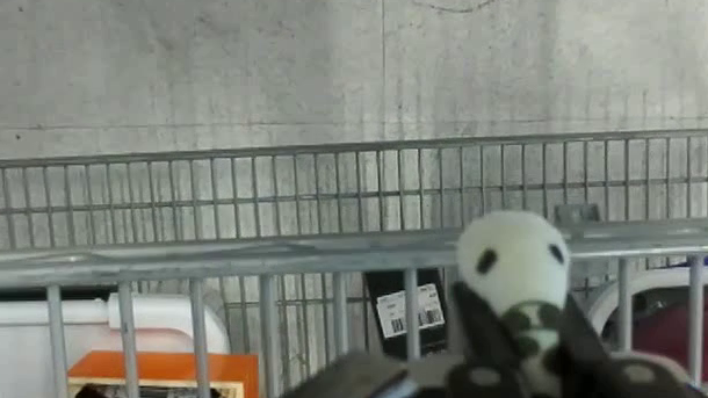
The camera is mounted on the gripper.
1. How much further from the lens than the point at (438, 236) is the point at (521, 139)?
approximately 0.596 meters
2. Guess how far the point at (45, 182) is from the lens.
approximately 0.906 meters
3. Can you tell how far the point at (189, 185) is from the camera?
approximately 0.879 meters
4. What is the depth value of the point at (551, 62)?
approximately 0.924 meters
